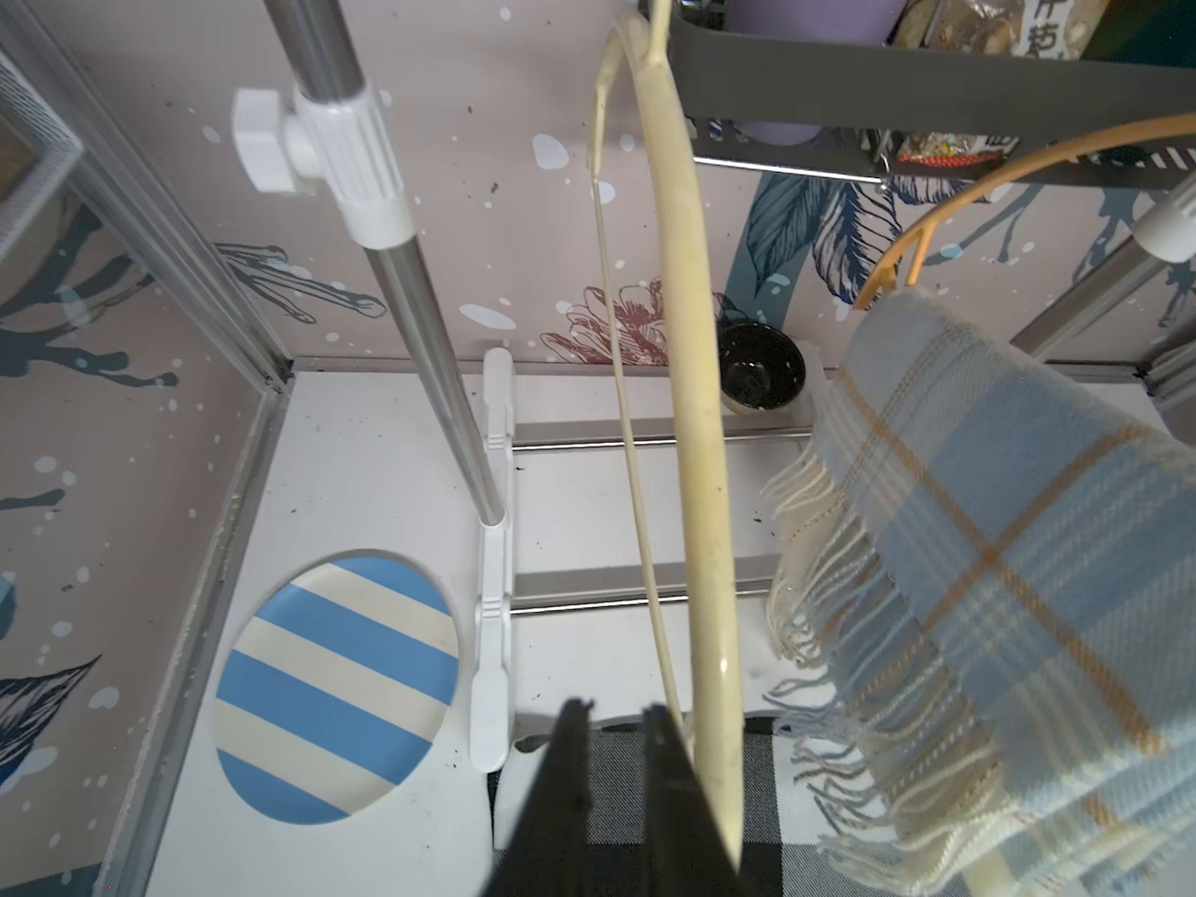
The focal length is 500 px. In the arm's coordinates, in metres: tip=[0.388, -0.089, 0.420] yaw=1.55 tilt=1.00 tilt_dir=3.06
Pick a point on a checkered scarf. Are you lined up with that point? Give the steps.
Checkered scarf: at (1060, 611)
Going straight down, the gripper lands at: (575, 743)
Offset right in the image ≈ 0.195 m
Offset up in the image ≈ 0.042 m
Image right, in the arm's axes = (cos(yaw), sin(yaw)) = (cos(1.55), sin(1.55)) = (0.021, 1.000)
Image up, in the arm's axes = (-sin(yaw), cos(yaw)) = (-1.000, 0.021)
Move = offset right * image right + offset up * image up = 0.195 * (0.021, 1.000) + 0.042 * (-1.000, 0.021) = (-0.038, 0.196) m
Target = tip + move = (0.388, -0.089) + (-0.038, 0.196) = (0.350, 0.107) m
Distance to move = sqrt((-0.038)^2 + 0.196^2) = 0.200 m
Lined up (within 0.02 m)? 0.200 >= 0.02, so no
